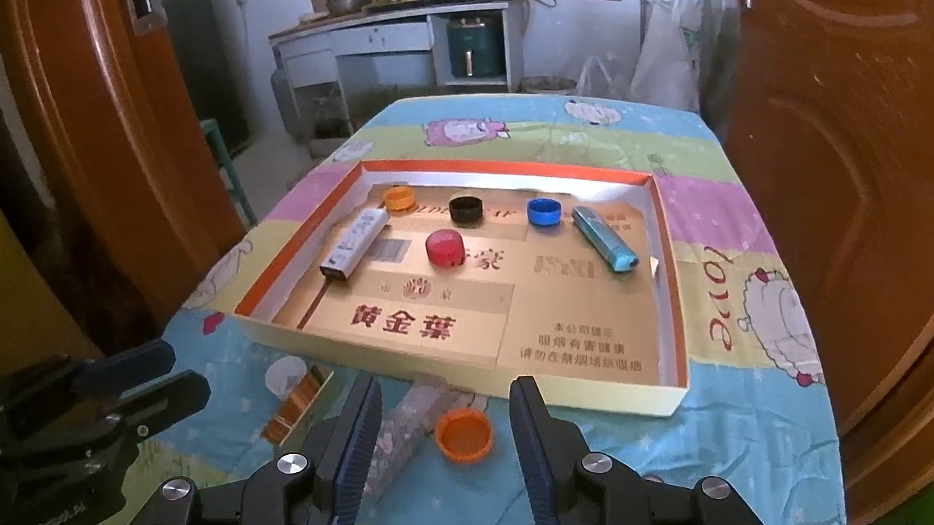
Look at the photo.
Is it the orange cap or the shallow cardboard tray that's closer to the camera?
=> orange cap
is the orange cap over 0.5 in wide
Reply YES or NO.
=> YES
